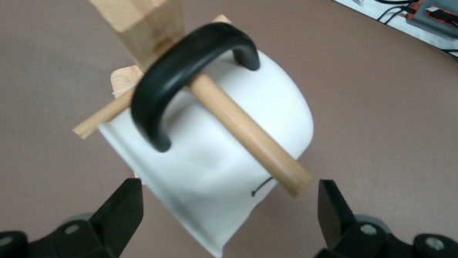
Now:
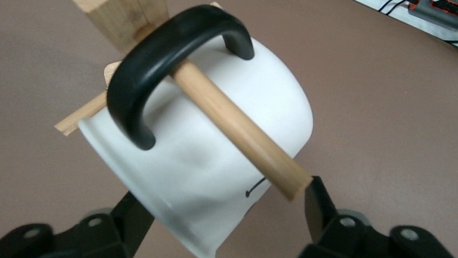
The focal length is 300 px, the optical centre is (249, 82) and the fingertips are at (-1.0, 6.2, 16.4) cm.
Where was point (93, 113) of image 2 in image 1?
[110, 118]
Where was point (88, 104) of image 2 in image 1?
[103, 109]
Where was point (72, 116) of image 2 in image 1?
[89, 120]
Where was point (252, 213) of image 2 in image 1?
[256, 211]
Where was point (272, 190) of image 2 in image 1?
[277, 188]
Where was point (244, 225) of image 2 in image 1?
[248, 222]
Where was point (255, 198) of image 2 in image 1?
[261, 197]
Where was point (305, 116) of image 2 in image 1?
[306, 121]
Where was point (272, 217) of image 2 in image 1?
[275, 214]
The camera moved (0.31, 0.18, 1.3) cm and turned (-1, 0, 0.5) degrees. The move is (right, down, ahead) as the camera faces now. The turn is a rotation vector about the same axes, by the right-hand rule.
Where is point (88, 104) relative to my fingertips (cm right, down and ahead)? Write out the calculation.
Same point in image 1: (103, 109)
Lens distortion: small
Corrected for the turn = (103, 109) rotated by (1, 0, -0.5) degrees = (103, 105)
Parallax in x = 103 − 88 = 15 px
Pixels from centre = 103 − 249 = -146 px
Depth = (focal length × move right − pixels from centre × move ahead) ÷ parallax = (300 × 0.31 − (-146) × 1.3) ÷ 15 = (93 − (-189.8)) ÷ 15 = 282.8 ÷ 15 = 18.9 cm
Right of the camera = (x − centre x) × depth ÷ focal length = (88 − 249) × 18.9 ÷ 300 = -10.1 cm
Down from the camera = (y − centre y) × depth ÷ focal length = (104 − 82) × 18.9 ÷ 300 = 1.4 cm
Offset = (right, down, depth) − fingertips = (-10.1, 1.4, 18.9) − (-1.0, 6.2, 16.4) = (-9.1, -4.8, 2.5) cm
If I closed now, would that point be between the fingertips? no
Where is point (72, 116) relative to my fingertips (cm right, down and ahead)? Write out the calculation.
Same point in image 1: (89, 120)
Lens distortion: small
Corrected for the turn = (89, 120) rotated by (1, 0, -0.5) degrees = (90, 116)
Parallax in x = 90 − 72 = 18 px
Pixels from centre = 90 − 249 = -159 px
Depth = (focal length × move right − pixels from centre × move ahead) ÷ parallax = (300 × 0.31 − (-159) × 1.3) ÷ 18 = (93 − (-206.7)) ÷ 18 = 299.7 ÷ 18 = 16.6 cm
Right of the camera = (x − centre x) × depth ÷ focal length = (72 − 249) × 16.6 ÷ 300 = -9.8 cm
Down from the camera = (y − centre y) × depth ÷ focal length = (116 − 82) × 16.6 ÷ 300 = 1.9 cm
Offset = (right, down, depth) − fingertips = (-9.8, 1.9, 16.6) − (-1.0, 6.2, 16.4) = (-8.8, -4.3, 0.2) cm
If I closed now, would that point be between the fingertips? no
